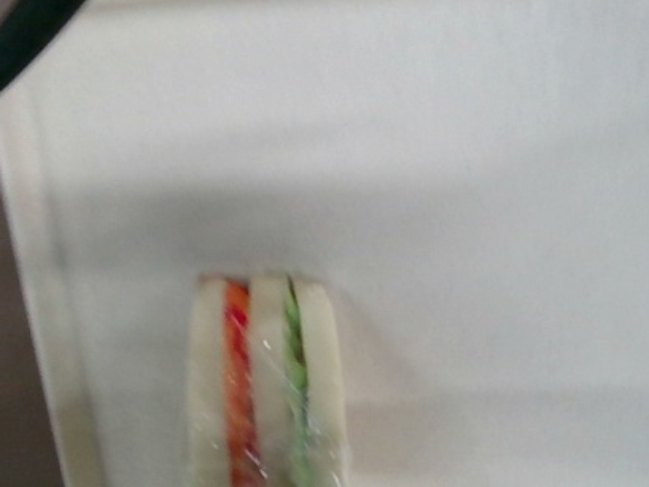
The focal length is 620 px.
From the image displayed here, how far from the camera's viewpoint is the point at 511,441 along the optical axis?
22.9 cm

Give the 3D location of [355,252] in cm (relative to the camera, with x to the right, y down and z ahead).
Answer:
(1.0, 0.3, 21.6)

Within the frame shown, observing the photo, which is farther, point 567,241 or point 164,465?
point 164,465

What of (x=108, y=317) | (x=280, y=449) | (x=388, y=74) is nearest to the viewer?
(x=280, y=449)

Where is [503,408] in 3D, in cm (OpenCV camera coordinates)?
(6.6, 6.1, 22.6)

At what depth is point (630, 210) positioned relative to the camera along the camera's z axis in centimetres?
20.7

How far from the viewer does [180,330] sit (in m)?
0.226

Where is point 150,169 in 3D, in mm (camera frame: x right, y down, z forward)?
(-60, -25, 213)

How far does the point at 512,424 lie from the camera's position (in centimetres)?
22.8

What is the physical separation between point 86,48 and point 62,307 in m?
0.093

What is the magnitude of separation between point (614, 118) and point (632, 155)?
1.3cm

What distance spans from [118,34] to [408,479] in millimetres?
191

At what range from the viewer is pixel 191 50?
20.3 cm

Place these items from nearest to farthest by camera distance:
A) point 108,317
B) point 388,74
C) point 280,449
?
point 280,449, point 388,74, point 108,317

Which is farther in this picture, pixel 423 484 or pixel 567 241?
pixel 423 484

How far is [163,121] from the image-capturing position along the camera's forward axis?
8.22 inches

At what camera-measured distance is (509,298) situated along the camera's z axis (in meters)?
0.217

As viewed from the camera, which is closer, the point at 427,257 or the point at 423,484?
the point at 427,257

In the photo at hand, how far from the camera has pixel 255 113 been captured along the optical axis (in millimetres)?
207

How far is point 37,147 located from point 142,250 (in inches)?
1.99

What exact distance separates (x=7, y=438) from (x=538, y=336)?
21.8 cm

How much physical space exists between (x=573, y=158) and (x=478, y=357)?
0.074 meters

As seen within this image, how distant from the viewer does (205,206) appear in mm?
215
